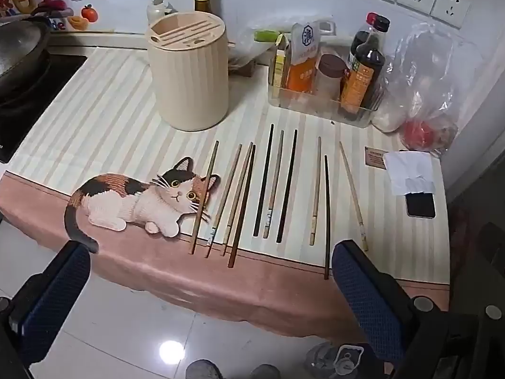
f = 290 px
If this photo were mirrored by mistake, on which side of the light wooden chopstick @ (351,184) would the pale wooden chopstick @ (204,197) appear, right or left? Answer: Right.
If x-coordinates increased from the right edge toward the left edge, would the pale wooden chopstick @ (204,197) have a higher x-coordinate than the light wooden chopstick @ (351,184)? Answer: Yes.
